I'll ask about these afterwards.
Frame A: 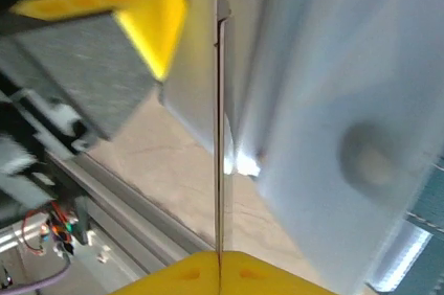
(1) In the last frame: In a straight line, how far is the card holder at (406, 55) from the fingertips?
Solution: 76 mm
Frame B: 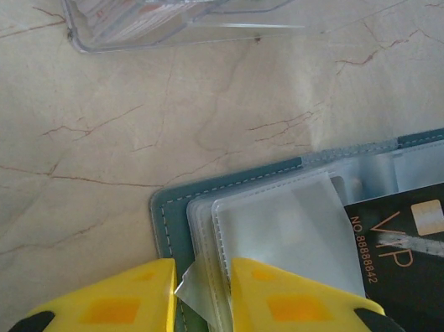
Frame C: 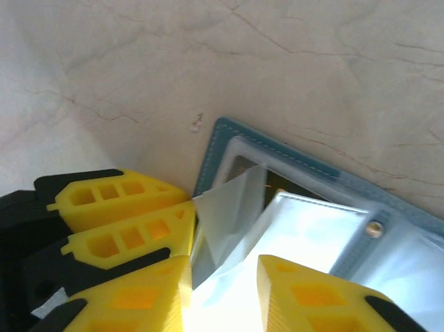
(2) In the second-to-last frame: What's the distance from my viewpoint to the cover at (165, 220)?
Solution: 95 mm
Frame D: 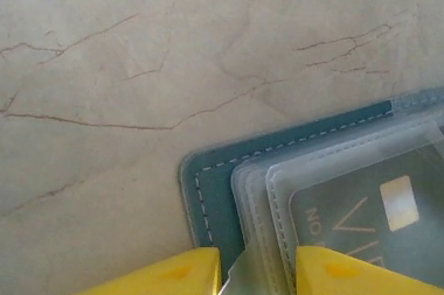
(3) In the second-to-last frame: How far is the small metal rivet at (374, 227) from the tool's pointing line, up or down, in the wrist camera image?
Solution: 6 mm up
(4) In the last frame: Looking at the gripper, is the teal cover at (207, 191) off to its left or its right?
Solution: Left
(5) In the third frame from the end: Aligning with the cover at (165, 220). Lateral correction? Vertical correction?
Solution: 10 mm to the left and 13 mm up
